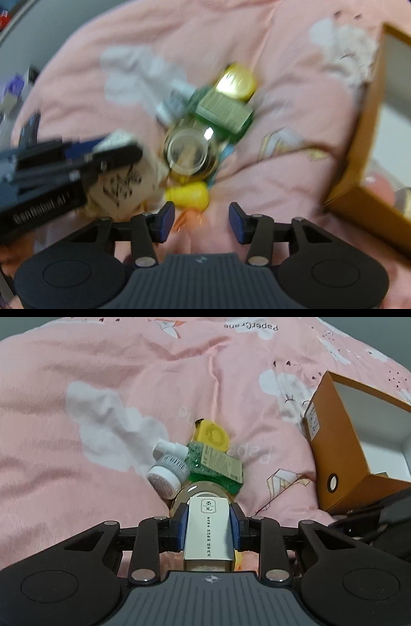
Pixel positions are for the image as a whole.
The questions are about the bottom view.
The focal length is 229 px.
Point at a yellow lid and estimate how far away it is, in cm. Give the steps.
Location: (213, 435)
Edge pixels: (195, 428), (229, 441)
Size in pixels = √((229 - 195)² + (441 - 428)²) = 36 px
Physical size ≈ 5.2 cm
Depth = focal length × physical size / size in pixels = 229 × 5.2 / 36 = 33.1 cm
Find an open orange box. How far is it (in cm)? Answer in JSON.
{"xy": [360, 445], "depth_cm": 23.1}
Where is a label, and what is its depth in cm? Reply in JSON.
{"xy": [216, 463], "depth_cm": 27.5}
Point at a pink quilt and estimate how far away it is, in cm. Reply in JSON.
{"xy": [118, 372], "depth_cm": 25.8}
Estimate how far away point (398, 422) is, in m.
0.378
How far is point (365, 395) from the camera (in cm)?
35.0
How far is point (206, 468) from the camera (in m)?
0.264
